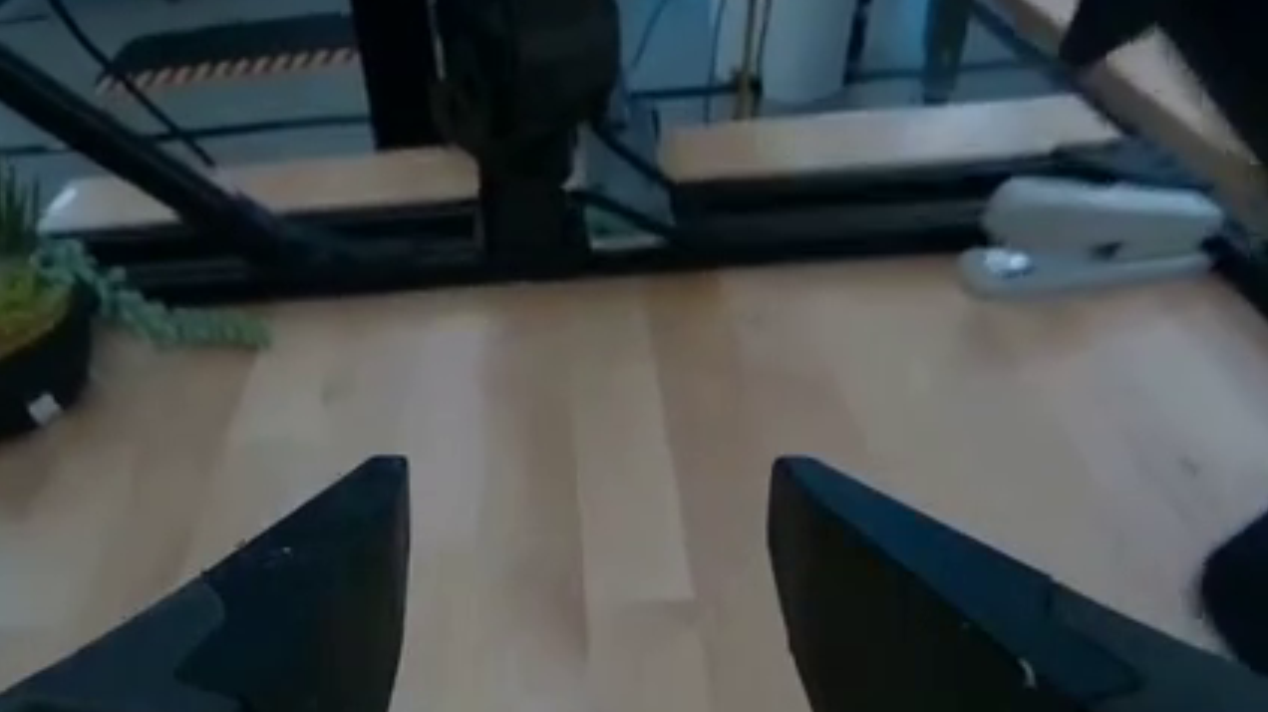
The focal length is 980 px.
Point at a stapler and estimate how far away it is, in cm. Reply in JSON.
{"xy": [1087, 234], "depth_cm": 50.2}
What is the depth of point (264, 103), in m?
2.75
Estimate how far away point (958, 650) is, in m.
0.07
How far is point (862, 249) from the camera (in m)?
0.55
